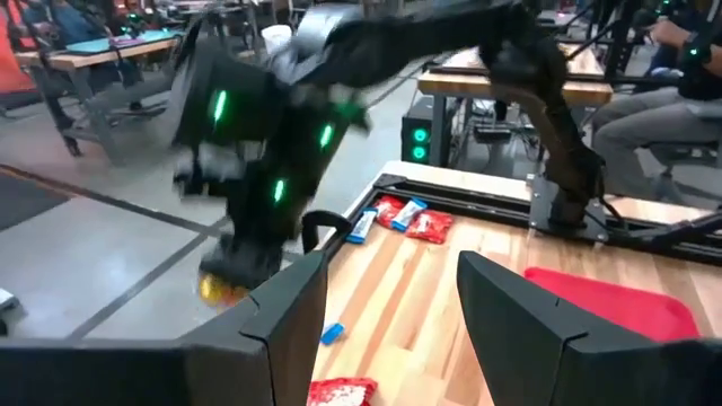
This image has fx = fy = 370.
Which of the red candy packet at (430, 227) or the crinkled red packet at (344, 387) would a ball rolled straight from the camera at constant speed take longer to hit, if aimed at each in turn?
The red candy packet

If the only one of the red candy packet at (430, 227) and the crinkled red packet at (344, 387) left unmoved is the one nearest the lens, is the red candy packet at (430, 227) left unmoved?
No

